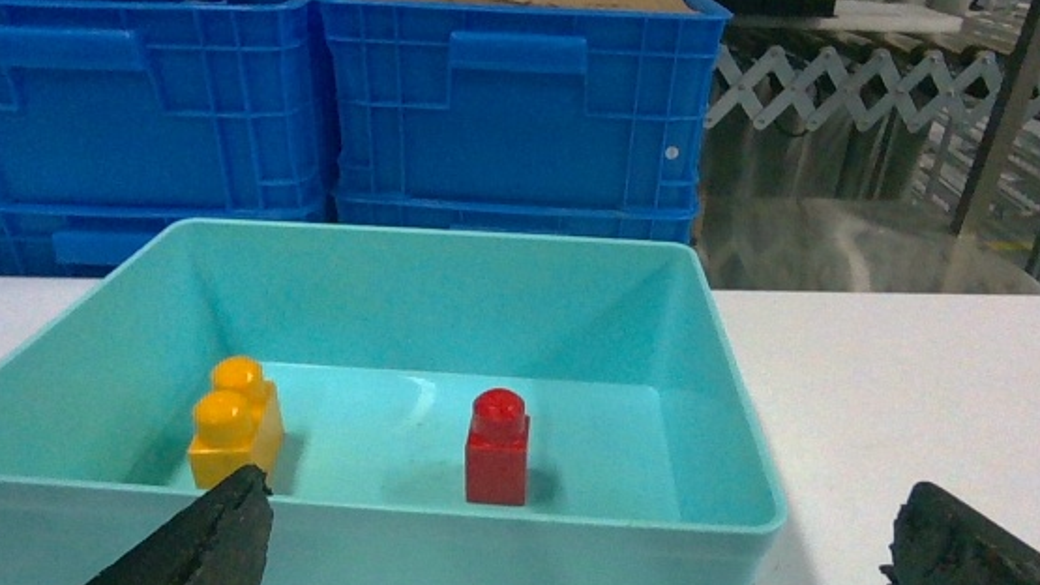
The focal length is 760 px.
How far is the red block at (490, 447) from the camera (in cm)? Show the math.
Physical size ≈ 3.0 cm
Edge pixels: (465, 447), (527, 447)
Size in the image = 527 − 465 = 62 px
Depth = focal length × physical size ÷ size in the image = 760 × 3.0 ÷ 62 = 36.8 cm
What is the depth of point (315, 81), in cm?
59.3
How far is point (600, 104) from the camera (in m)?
0.590
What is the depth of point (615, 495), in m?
0.391
